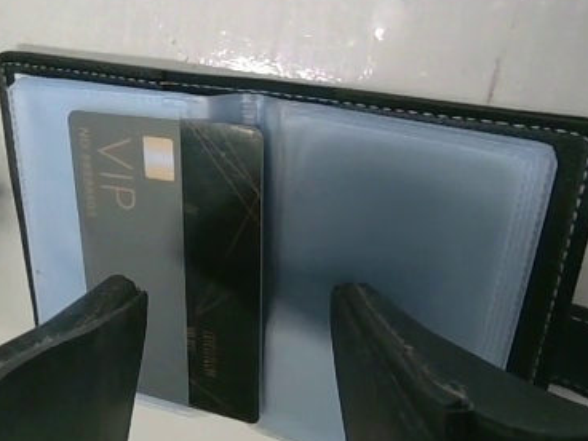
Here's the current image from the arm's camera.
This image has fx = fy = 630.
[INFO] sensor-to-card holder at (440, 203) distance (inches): 5.2
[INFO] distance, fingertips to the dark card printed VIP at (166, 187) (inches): 1.3
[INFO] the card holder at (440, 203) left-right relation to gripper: right
